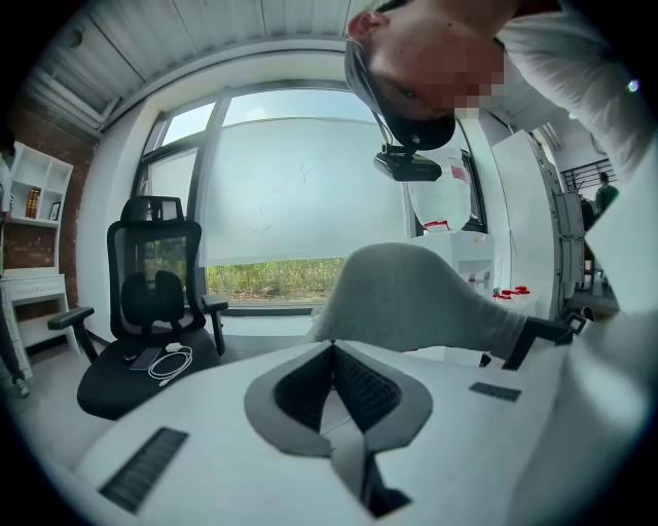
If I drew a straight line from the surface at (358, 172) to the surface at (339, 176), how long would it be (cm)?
approx 15.3 cm
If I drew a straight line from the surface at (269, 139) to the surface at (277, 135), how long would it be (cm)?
approx 6.9 cm
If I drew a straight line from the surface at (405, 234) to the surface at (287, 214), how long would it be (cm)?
approx 89.9 cm
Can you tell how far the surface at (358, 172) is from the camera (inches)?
It's about 42.4 in away.
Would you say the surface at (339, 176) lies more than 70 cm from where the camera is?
yes
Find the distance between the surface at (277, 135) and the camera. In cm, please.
Roughly 101.1 cm.
